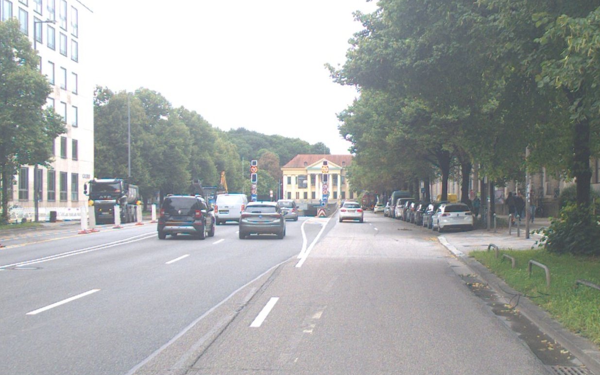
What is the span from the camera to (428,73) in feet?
55.3

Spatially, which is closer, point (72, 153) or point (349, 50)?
point (349, 50)

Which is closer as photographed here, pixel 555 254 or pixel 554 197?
pixel 555 254

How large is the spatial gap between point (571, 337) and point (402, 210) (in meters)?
63.2

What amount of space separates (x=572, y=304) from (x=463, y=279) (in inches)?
250

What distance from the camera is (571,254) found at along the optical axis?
713 inches

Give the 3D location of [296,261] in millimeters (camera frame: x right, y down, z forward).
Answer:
(-89, 1829, 20555)

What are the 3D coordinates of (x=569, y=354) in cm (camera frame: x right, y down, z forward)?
(282, 167, 799)

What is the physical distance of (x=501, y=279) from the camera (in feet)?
48.5

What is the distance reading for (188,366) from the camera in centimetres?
737

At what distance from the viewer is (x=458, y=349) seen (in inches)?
320

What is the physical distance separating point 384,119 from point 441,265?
67.6ft

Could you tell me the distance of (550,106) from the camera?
17.9 metres

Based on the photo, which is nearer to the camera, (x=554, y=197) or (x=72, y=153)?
(x=554, y=197)

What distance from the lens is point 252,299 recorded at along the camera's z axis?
40.4 ft

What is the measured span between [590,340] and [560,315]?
1.54 metres

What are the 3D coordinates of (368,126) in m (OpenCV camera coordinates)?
(3.63, -3.06, 41.12)

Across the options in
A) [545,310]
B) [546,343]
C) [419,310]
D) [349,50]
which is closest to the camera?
[546,343]

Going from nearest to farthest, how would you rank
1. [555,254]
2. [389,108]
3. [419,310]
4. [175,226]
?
[419,310]
[555,254]
[175,226]
[389,108]

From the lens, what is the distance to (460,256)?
21.8m

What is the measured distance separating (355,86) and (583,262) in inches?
260

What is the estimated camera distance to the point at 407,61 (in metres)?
16.7

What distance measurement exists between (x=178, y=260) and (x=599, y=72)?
14.3 meters
